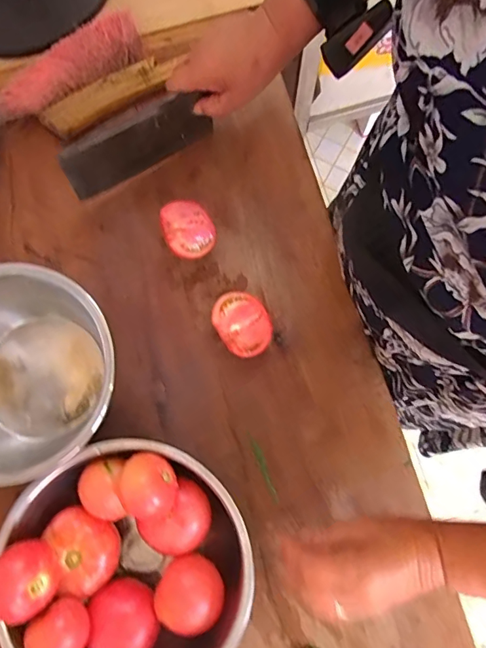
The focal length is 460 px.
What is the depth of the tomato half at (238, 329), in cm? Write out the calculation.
Opposite edges: (241, 291), (241, 358)
True size ≈ 7.2 cm
Size in pixels = 358 - 291 = 67 px
Depth = focal length · true size / size in pixels = 460 · 7.2 / 67 = 49.4 cm
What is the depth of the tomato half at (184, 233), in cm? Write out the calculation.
Opposite edges: (188, 200), (188, 259)
True size ≈ 6.6 cm
Size in pixels = 259 - 200 = 59 px
Depth = focal length · true size / size in pixels = 460 · 6.6 / 59 = 51.5 cm
